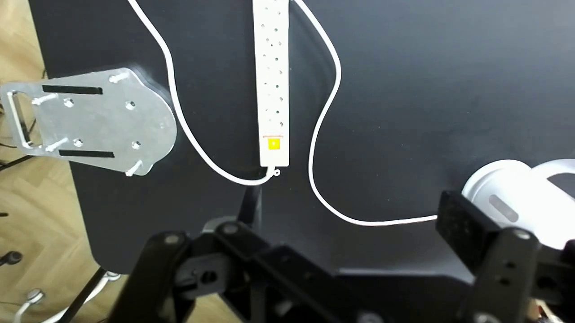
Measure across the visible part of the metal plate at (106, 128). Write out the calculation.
Physical span ≈ 28.4 cm
Edge pixels: (13, 137), (173, 116)
Span in the image = √((173 - 13)² + (137 - 116)²) = 161 px
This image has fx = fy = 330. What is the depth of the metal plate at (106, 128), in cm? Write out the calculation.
Depth = focal length × physical span / span in the image = 330 × 28.4 / 161 = 58.2 cm
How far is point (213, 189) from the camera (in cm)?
62.7
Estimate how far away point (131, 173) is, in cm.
57.9
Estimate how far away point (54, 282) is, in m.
1.65
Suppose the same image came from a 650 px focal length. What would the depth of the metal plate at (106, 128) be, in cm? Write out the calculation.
Depth = focal length × physical span / span in the image = 650 × 28.4 / 161 = 114.7 cm
